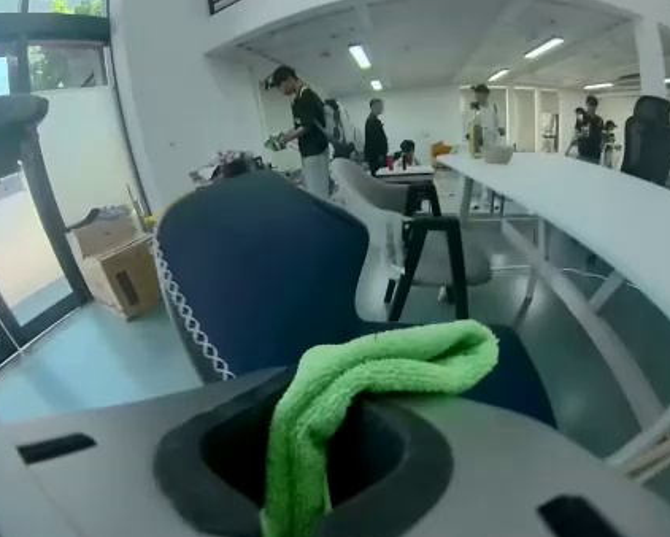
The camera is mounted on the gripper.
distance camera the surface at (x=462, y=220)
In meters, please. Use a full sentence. The camera is separated from the surface at (x=462, y=220) by 0.99 m.
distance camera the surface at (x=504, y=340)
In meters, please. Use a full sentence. The camera is separated from the surface at (x=504, y=340) by 0.48 m.
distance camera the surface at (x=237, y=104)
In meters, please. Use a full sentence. The camera is separated from the surface at (x=237, y=104) by 2.74 m.
